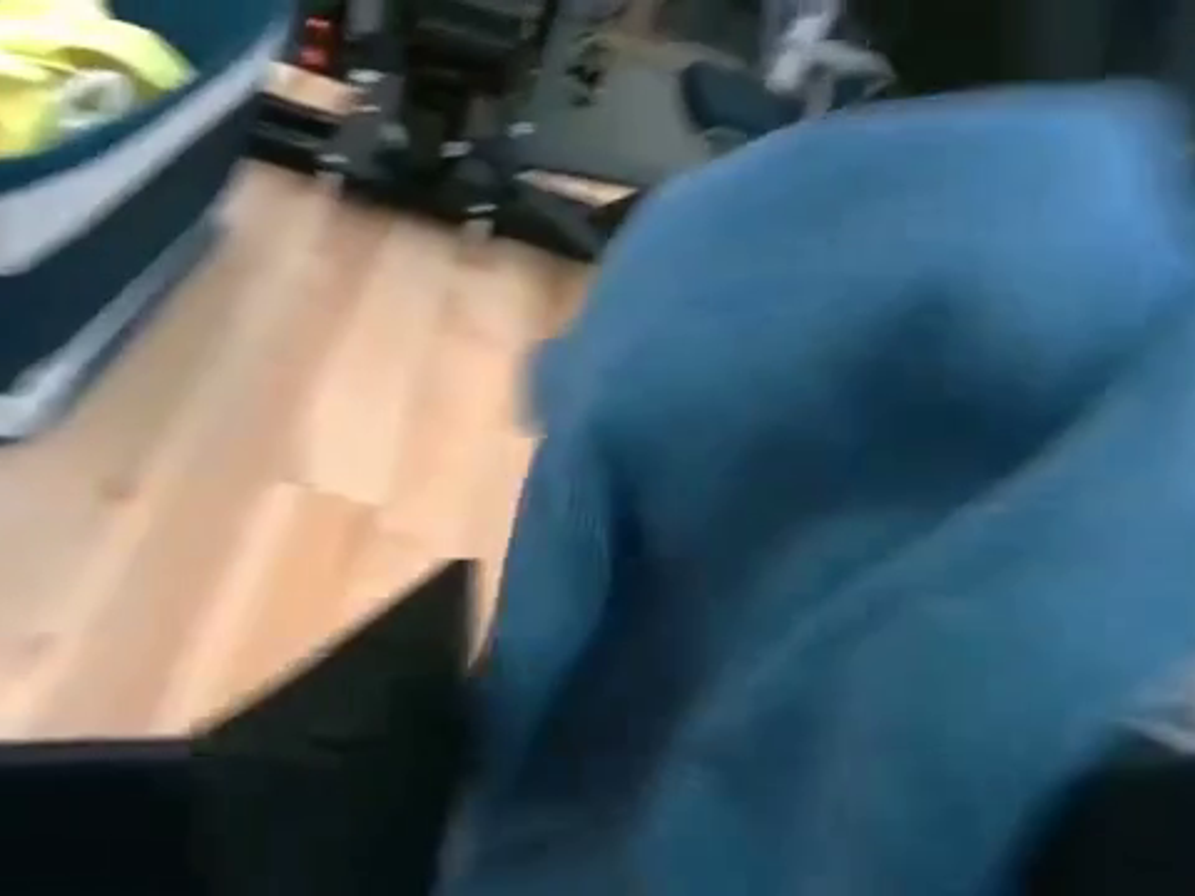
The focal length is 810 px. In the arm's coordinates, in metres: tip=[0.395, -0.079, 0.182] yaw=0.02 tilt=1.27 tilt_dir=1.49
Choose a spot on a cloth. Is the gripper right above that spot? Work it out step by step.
Cloth: pixel (897, 499)
Where the gripper would land: (628, 598)
Error right in the image ≈ 0.013 m
Error up in the image ≈ -0.016 m, ignoring height (the point only appears above the landing spot because of the viewpoint)
Image right, in the arm's axes = (cos(yaw), sin(yaw)) = (cos(0.02), sin(0.02)) = (1.000, 0.020)
Image up, in the arm's axes = (-sin(yaw), cos(yaw)) = (-0.020, 1.000)
Move = error right × image right + error up × image up = 0.013 × (1.000, 0.020) + (-0.016) × (-0.020, 1.000) = (0.013, -0.016) m
Goal = tip + move = (0.395, -0.079) + (0.013, -0.016) = (0.408, -0.095) m
Distance to move = √(0.013² + (-0.016)²) = 0.021 m
Lined up (within 0.02 m)? 0.021 ≥ 0.02, so no
